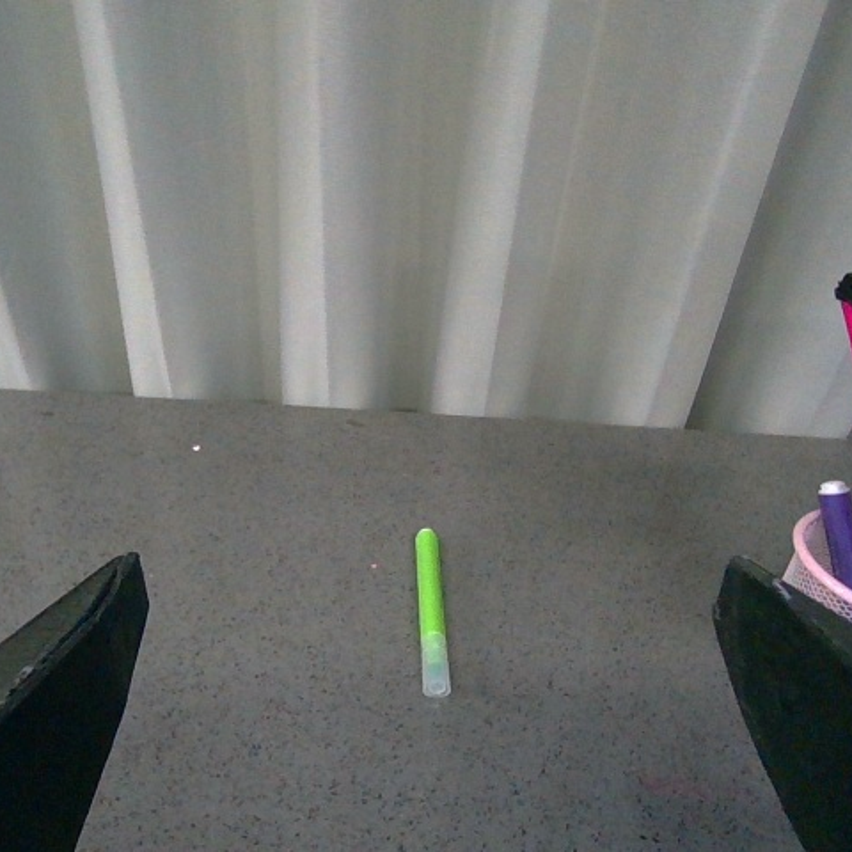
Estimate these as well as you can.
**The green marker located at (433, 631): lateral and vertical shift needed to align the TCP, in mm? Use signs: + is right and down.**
37, 249

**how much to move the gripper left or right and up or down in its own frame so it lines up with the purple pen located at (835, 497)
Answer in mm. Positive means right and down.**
253, 153

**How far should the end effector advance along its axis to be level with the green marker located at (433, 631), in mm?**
237

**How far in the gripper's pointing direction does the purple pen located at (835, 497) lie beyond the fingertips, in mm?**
240

